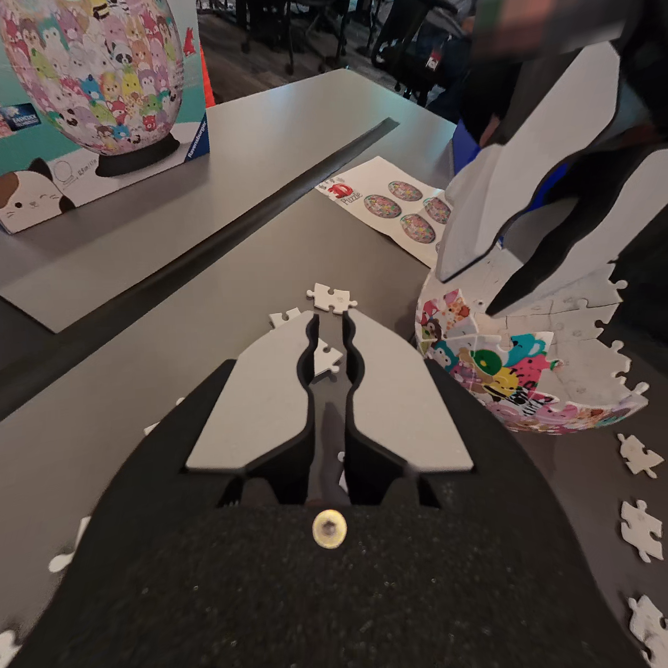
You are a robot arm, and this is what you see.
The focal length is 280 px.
From where the picture was taken, the grey table @ (233, 256) is about 9.2 inches away.
From where the picture was taken, the puzzle box @ (90, 101) is about 7.5 inches away.
From where the picture was taken, the instruction sheet @ (390, 202) is about 13.4 inches away.
From where the picture was taken, the half-built puzzle ball @ (506, 365) is about 5.0 inches away.
From where the picture was taken, the surface at (467, 350) is about 5.3 inches away.
From where the picture was taken, the surface at (660, 466) is about 8.9 inches away.
In this image, the depth of the surface at (126, 309) is roughly 7.3 inches.
